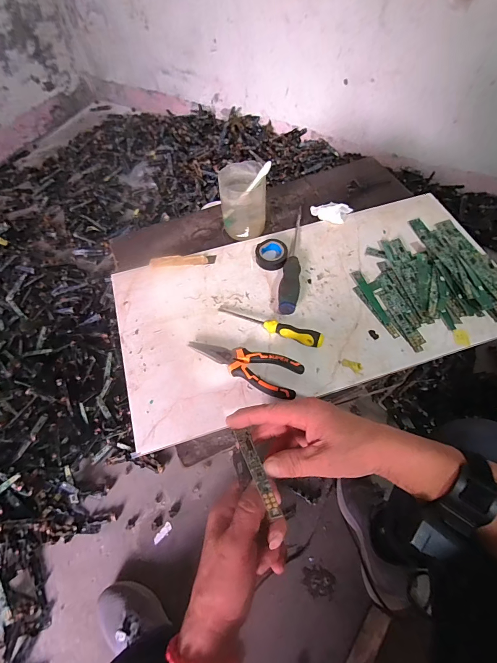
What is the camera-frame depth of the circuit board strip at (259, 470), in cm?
29.9
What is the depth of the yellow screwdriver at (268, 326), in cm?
48.2
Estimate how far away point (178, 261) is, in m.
0.549
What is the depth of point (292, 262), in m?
0.532
